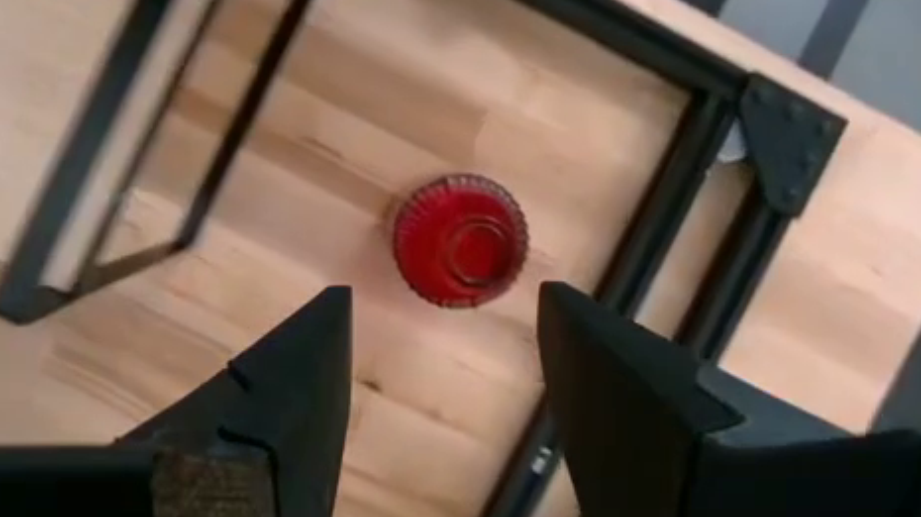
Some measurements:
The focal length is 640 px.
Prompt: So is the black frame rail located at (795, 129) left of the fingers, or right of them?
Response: right

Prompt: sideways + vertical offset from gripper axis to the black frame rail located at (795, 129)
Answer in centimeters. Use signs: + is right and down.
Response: 21.0, 2.9

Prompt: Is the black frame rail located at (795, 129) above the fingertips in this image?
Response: yes

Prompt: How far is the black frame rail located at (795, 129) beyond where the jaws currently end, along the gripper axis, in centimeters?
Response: 24.0

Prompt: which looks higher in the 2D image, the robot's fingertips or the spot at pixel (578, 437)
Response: the robot's fingertips

